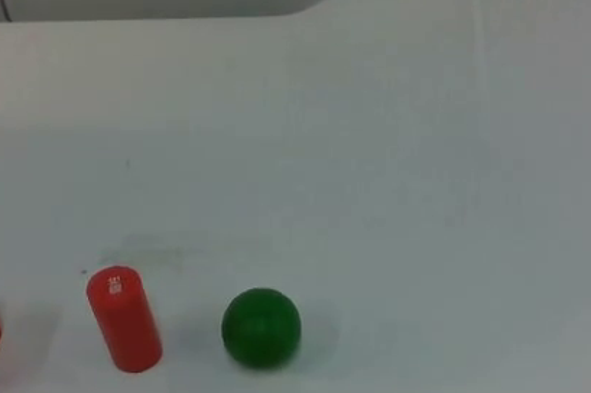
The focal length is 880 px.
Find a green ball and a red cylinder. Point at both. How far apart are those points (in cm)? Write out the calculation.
Green ball: at (260, 325), depth ~ 46.0 cm
Red cylinder: at (116, 294), depth ~ 44.8 cm
Difference in the image plane ~ 7.5 cm
Depth difference = 46.0 - 44.8 = 1.2 cm
Distance = sqrt(difference in the image plane**2 + depth difference**2) = sqrt(7.5**2 + 1.2**2) = 7.6 cm
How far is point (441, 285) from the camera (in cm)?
51.5
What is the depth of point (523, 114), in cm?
61.0
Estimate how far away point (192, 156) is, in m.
0.605
